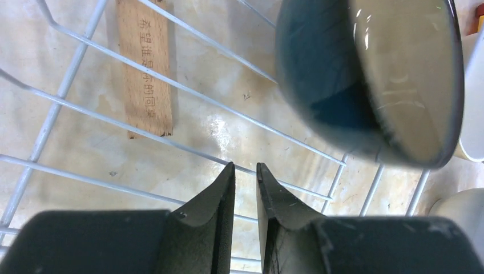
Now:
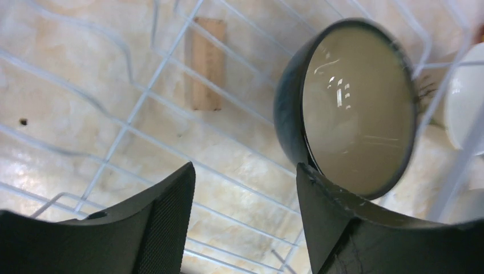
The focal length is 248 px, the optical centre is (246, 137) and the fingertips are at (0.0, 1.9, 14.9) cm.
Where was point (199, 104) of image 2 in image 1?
[137, 130]
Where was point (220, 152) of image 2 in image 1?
[176, 189]
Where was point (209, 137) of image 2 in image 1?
[158, 170]
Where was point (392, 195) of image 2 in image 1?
[387, 204]
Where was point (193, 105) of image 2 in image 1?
[128, 132]
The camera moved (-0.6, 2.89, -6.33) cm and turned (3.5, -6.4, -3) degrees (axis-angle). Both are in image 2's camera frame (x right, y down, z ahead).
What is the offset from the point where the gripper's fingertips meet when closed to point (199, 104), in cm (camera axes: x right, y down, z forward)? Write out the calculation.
Same point in image 1: (137, 130)
Lens distortion: small
Corrected for the turn = (137, 130) rotated by (-3.5, 6.4, 3) degrees = (169, 140)
Parallax in y = 140 − 104 = 36 px
Pixels from centre = 140 − 137 = 3 px
Depth = (focal length × move down − pixels from centre × move ahead) ÷ parallax = (248 × 2.89 − 3 × (-6.33)) ÷ 36 = (716.72 − (-18.99)) ÷ 36 = 735.71 ÷ 36 = 20.4 cm
Right of the camera = (x − centre x) × depth ÷ focal length = (199 − 246) × 20.4 ÷ 248 = -3.9 cm
Down from the camera = (y − centre y) × depth ÷ focal length = (104 − 137) × 20.4 ÷ 248 = -2.7 cm
Offset = (right, down, depth) − fingertips = (-3.9, -2.7, 20.4) − (0.0, 1.9, 14.9) = (-3.9, -4.6, 5.5) cm
Between the fingers? no
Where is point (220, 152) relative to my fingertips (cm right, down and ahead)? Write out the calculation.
Same point in image 1: (176, 189)
Lens distortion: small
Corrected for the turn = (176, 189) rotated by (-3.5, 6.4, 3) degrees = (201, 201)
Parallax in y = 201 − 152 = 49 px
Pixels from centre = 201 − 137 = 64 px
Depth = (focal length × move down − pixels from centre × move ahead) ÷ parallax = (248 × 2.89 − 64 × (-6.33)) ÷ 49 = (716.72 − (-405.12)) ÷ 49 = 1121.84 ÷ 49 = 22.9 cm
Right of the camera = (x − centre x) × depth ÷ focal length = (220 − 246) × 22.9 ÷ 248 = -2.4 cm
Down from the camera = (y − centre y) × depth ÷ focal length = (152 − 137) × 22.9 ÷ 248 = 1.4 cm
Offset = (right, down, depth) − fingertips = (-2.4, 1.4, 22.9) − (0.0, 1.9, 14.9) = (-2.4, -0.5, 8.0) cm
Between the fingers? no
